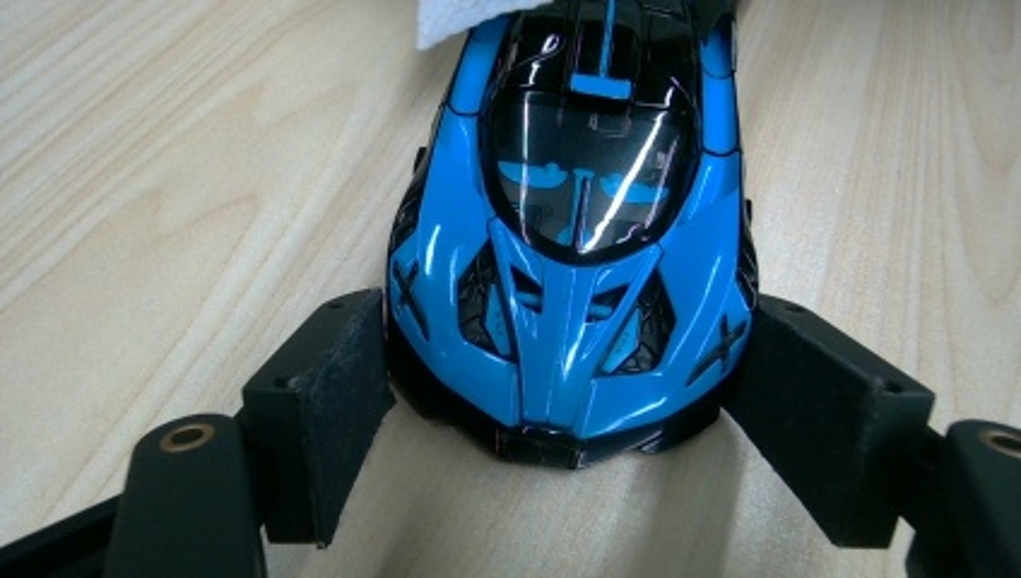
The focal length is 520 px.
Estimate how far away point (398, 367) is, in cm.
9.0
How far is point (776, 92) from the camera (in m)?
0.15
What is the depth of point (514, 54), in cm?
9.7
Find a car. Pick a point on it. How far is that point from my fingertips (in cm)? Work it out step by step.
Where the fingertips would meet: pixel (555, 323), depth ≈ 11.4 cm
Car: pixel (571, 270), depth ≈ 8.4 cm
Forward = object depth - fingertip depth = 8.4 - 11.4 = -3.0 cm
Right of the fingertips ≈ 0.0 cm
Down from the fingertips ≈ -1.0 cm
Straight-line distance = √(forward² + right² + down²) = √((-3.0)² + 0.0² + (-1.0)²) = 3.2 cm
